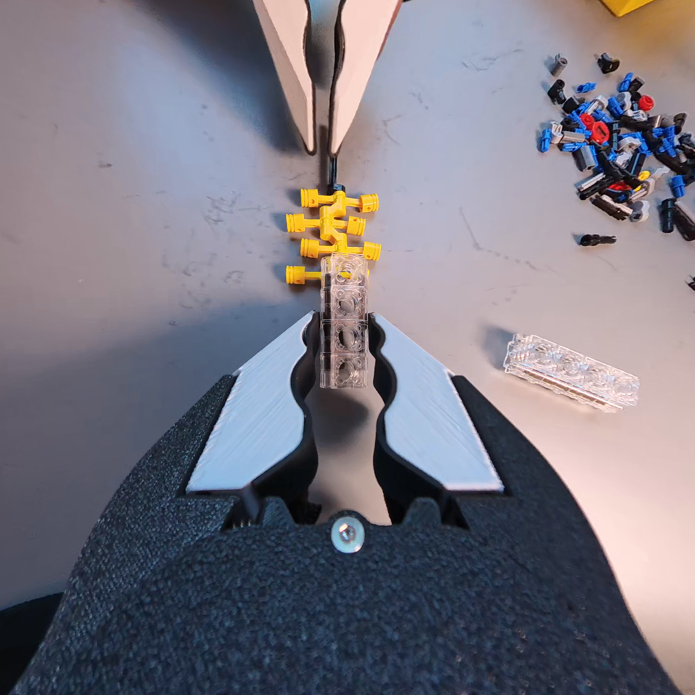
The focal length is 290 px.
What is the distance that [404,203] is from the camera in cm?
18.4

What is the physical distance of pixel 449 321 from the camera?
0.17 m

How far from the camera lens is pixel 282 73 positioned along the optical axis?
0.14m

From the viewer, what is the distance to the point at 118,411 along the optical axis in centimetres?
13.9

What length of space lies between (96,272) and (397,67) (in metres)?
0.23

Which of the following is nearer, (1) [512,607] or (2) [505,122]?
(1) [512,607]

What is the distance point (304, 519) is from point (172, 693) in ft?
0.36

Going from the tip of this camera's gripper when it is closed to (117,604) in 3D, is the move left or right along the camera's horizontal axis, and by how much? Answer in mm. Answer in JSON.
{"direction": "left", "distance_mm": 37}

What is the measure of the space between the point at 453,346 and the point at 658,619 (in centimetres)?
17.6

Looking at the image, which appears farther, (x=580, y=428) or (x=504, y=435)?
(x=580, y=428)

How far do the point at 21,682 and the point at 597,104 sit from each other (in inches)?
14.53

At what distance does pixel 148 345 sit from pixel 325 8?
260 mm

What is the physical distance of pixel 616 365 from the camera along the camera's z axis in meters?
0.18

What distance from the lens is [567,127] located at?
0.21m

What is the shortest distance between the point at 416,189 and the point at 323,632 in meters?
0.21

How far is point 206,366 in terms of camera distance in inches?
5.85

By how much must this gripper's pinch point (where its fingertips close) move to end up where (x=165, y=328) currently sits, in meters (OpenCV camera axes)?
(-0.093, 0.005, -0.003)

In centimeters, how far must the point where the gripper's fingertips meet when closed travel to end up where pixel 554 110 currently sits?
23.2

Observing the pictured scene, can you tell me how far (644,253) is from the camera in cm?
20.1

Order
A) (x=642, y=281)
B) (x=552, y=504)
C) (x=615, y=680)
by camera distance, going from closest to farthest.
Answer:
(x=615, y=680)
(x=552, y=504)
(x=642, y=281)

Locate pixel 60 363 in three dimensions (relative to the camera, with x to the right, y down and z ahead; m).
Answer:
(-0.137, 0.008, 0.140)

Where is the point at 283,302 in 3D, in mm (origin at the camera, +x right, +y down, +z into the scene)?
(-35, -25, 161)

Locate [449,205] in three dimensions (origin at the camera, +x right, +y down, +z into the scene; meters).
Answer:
(0.066, -0.092, 0.188)

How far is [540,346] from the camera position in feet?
0.51

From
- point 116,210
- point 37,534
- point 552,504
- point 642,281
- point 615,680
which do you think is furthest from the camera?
point 642,281

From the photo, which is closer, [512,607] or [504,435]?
[512,607]

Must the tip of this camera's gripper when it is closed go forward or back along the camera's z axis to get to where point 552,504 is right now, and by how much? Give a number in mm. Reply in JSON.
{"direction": "back", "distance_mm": 92}
